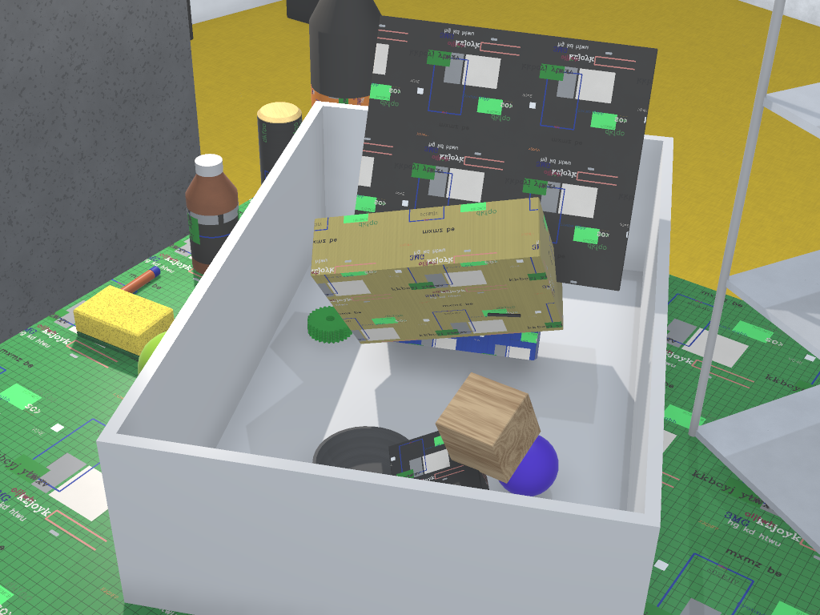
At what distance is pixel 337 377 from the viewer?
1.177m

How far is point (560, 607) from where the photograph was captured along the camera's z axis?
33.01 inches

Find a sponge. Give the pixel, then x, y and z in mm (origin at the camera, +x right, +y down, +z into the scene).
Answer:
(122,320), at (-295, 14, 1198)

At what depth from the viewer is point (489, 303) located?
107.1 centimetres

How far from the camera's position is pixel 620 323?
4.149ft

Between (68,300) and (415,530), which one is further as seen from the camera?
(68,300)

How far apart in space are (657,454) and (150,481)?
36.7 cm

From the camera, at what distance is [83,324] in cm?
121.5

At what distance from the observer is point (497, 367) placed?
3.923 ft

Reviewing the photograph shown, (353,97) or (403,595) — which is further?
(353,97)

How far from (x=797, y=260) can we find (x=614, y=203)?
0.558 feet

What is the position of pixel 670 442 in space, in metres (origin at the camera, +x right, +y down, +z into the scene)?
(0.247, 0.128, 1.108)

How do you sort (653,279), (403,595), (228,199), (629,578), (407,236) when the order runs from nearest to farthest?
(629,578)
(403,595)
(407,236)
(653,279)
(228,199)

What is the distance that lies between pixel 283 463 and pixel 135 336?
0.411 metres

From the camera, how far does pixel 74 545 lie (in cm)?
98.5

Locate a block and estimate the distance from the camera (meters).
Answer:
(488, 427), 0.916 meters

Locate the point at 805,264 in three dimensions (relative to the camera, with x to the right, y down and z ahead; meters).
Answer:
(0.351, -0.038, 1.038)

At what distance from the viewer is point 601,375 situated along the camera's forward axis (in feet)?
3.893

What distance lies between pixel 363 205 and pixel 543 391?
0.259 meters
